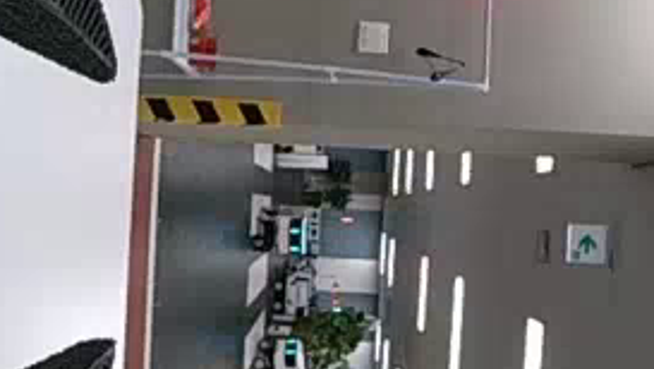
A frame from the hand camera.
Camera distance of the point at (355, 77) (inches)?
82.3 in.
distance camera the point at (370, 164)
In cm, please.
905.3 cm.
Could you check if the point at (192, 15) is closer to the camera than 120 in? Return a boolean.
True
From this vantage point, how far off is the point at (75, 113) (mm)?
453 mm.
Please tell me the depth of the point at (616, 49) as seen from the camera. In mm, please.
2103 mm.
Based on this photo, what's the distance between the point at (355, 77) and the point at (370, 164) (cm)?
699.1 cm.
